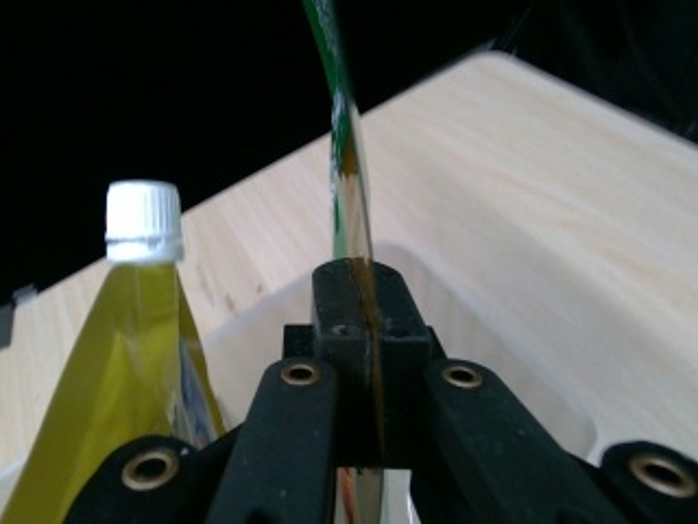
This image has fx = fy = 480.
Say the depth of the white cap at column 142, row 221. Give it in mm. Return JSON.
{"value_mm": 118}

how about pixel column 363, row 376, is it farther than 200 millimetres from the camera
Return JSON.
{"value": false}

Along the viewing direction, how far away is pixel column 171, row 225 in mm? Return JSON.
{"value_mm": 123}

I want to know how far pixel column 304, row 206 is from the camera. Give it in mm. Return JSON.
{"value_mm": 391}

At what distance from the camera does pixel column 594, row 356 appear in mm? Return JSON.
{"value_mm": 278}

